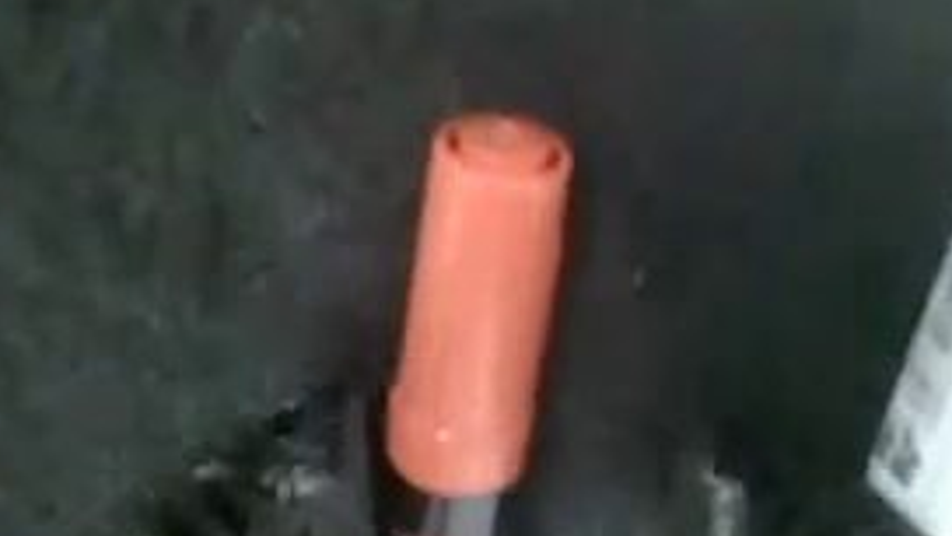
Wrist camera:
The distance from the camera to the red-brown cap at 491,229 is 4in.
